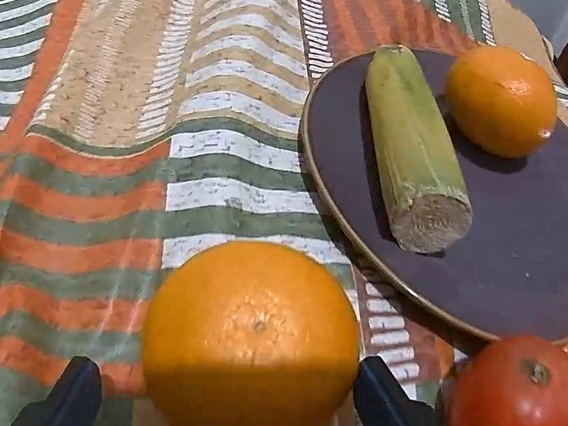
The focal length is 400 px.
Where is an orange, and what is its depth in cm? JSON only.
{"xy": [251, 332], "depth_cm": 9.9}
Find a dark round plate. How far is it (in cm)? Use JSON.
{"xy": [538, 261], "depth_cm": 15.6}
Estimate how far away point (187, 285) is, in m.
0.109
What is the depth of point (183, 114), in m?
0.177
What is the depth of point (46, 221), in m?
0.159
